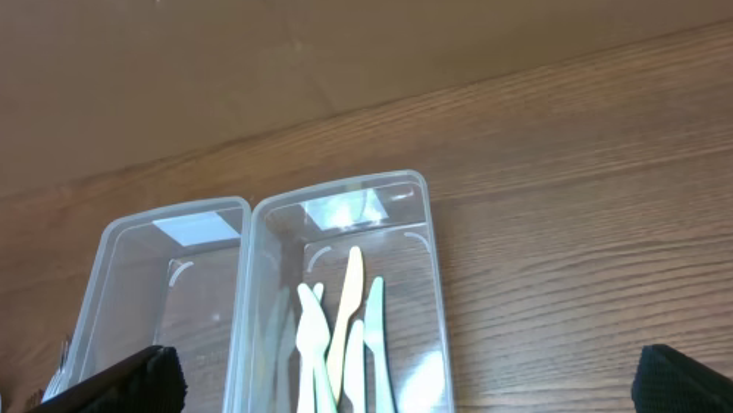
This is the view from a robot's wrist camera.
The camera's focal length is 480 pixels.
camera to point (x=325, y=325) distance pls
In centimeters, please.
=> Estimated at 51.5 cm.
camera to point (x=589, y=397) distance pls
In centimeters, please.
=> Estimated at 41.4 cm.
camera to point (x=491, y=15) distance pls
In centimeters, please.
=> Estimated at 51.8 cm.
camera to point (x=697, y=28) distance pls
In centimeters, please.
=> Estimated at 53.9 cm.
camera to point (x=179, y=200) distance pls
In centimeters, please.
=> Estimated at 68.7 cm.
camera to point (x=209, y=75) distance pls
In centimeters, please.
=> Estimated at 59.0 cm.
